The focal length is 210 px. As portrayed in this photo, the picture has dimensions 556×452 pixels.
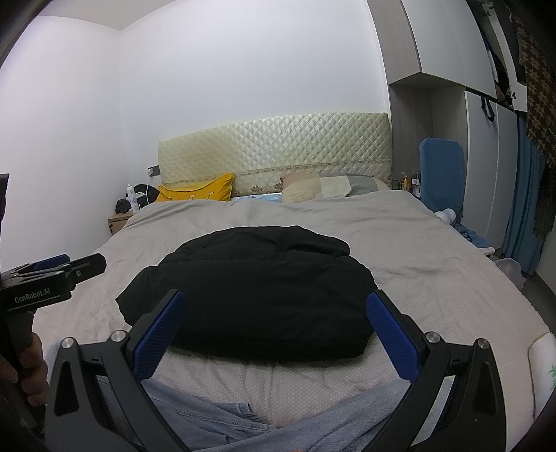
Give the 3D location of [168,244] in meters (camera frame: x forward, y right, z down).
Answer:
(0.854, -0.467, 0.064)

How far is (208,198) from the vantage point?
128.7 cm

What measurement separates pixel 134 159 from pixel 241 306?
6.423 ft

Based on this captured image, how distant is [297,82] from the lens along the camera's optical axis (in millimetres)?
1251

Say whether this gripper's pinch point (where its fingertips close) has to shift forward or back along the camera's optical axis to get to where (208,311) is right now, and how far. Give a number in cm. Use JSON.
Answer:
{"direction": "forward", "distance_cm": 20.5}

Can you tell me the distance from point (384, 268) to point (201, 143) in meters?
1.437

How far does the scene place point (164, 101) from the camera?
4.501ft

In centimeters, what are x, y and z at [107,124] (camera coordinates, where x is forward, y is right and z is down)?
(128.3, -149.2, -93.6)

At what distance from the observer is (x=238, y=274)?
14.82 inches

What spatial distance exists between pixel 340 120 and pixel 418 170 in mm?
729

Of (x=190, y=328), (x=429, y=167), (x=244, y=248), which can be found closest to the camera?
(x=190, y=328)

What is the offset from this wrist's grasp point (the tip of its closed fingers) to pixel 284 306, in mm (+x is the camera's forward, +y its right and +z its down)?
(202, 14, 87)

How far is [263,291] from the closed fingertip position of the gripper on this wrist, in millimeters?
233

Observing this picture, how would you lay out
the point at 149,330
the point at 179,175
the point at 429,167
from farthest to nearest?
the point at 179,175 > the point at 429,167 > the point at 149,330

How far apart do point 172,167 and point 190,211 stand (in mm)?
600

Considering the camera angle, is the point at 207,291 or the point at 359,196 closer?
the point at 207,291

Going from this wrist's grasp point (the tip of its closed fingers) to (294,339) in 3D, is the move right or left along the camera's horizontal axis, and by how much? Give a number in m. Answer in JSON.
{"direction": "right", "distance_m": 0.029}

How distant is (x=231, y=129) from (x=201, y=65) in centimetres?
66.4

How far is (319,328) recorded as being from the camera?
0.301 metres

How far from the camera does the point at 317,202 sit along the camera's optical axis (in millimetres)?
1041

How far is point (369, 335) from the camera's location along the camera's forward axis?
286mm

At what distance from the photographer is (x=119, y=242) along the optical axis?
0.935m

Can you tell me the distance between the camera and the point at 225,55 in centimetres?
119.2

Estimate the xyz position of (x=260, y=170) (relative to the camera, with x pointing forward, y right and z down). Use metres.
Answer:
(1.456, -0.102, -0.416)

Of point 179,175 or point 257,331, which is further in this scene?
point 179,175

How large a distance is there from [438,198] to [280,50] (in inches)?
57.33

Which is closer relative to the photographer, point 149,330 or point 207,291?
point 149,330
